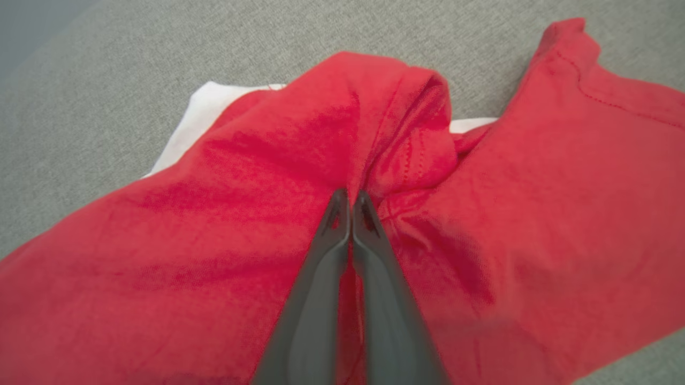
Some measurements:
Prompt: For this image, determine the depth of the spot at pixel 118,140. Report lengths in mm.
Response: 146 mm

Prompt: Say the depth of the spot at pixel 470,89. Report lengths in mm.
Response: 122 mm

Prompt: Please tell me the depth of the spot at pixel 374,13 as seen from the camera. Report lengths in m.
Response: 0.137 m

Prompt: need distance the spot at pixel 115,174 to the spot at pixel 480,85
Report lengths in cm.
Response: 19.7 cm

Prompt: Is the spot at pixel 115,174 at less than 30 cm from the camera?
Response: yes

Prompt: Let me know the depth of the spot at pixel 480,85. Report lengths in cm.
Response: 12.1 cm

